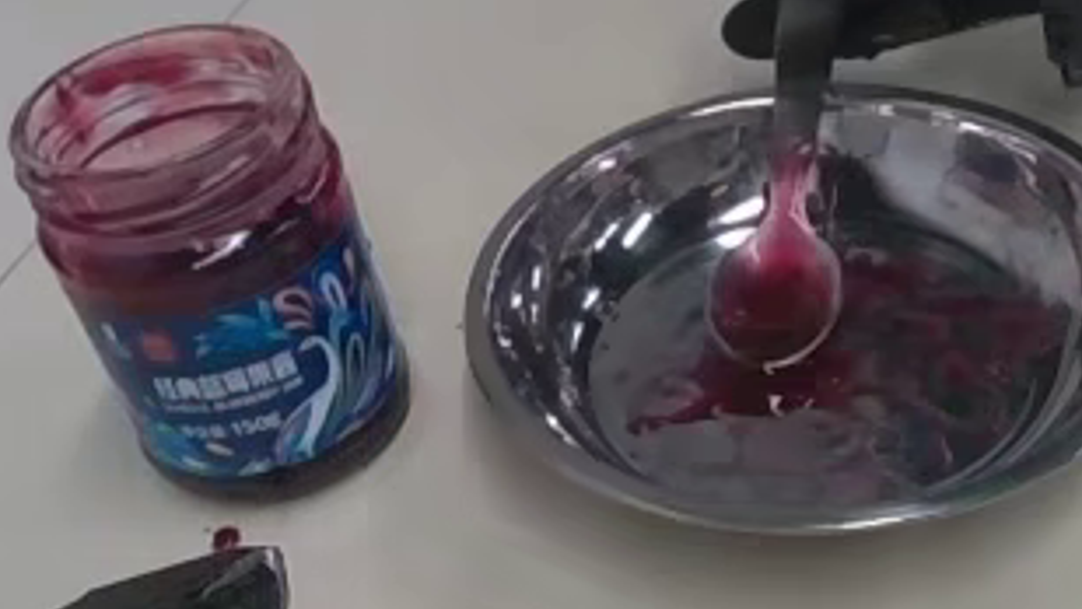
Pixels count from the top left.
**Which half of the picture (left or right) would you mask so that the jar disappears?
A) right
B) left**
B)

**Suppose a half-photo thumbnail must exclude the jar. Which half, right or left, should it show?
A) left
B) right**
B)

